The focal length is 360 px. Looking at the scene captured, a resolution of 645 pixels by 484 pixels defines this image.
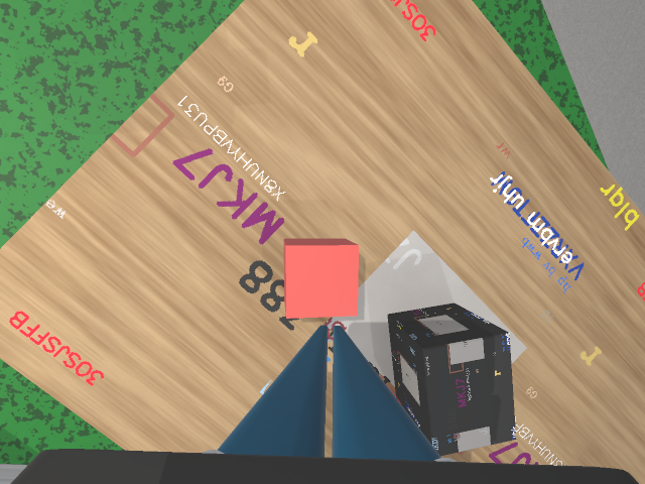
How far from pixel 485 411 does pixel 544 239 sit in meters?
0.14

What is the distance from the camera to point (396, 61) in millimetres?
238

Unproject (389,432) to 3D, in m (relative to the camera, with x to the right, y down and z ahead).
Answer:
(0.012, 0.035, 0.065)

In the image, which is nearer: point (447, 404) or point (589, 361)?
point (447, 404)

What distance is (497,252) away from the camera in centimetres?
26.2

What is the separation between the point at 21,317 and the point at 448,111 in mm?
308

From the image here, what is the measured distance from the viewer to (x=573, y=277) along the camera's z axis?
0.27 meters

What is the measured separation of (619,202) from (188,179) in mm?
313

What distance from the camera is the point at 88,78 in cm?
21.5

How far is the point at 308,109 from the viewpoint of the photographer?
0.23 metres

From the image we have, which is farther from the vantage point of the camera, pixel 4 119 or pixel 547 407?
pixel 547 407

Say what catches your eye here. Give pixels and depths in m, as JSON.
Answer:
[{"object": "box", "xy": [454, 376], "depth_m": 0.197}, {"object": "block", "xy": [320, 277], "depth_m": 0.203}]

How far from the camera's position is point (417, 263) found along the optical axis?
25.4 centimetres

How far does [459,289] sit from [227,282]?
6.49 inches

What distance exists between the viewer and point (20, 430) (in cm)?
23.0

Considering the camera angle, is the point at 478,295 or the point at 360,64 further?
the point at 478,295

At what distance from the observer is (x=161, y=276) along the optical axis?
0.23 meters

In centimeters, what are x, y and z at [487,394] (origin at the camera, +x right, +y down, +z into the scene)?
(9.3, 8.6, 20.1)
